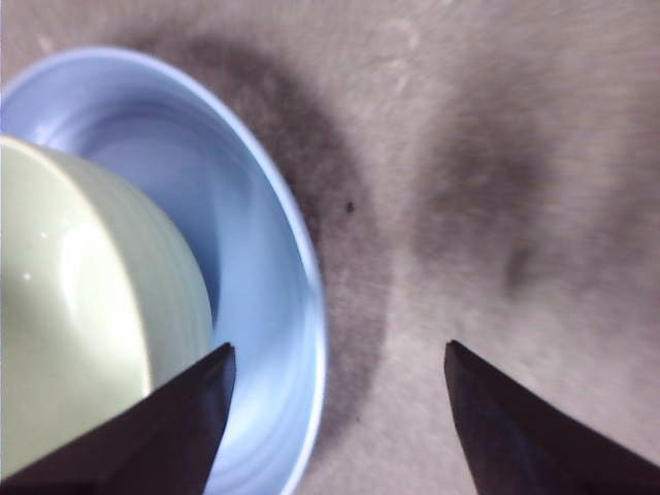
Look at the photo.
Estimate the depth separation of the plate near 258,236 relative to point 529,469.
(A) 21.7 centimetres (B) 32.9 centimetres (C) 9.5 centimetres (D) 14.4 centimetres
C
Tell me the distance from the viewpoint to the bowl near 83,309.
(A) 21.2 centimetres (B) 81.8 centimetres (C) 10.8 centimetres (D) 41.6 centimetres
A
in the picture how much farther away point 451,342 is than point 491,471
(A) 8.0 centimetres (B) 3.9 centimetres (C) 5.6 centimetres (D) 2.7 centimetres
D
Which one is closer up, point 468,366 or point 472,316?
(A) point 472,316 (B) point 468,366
B
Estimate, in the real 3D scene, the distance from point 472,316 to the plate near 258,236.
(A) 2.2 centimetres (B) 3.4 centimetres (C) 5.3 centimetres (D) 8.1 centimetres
D
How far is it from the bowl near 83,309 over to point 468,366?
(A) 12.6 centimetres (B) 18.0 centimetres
B
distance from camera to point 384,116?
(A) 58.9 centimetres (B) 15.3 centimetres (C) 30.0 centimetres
B
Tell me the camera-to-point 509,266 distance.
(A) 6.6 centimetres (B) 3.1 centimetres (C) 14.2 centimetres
C
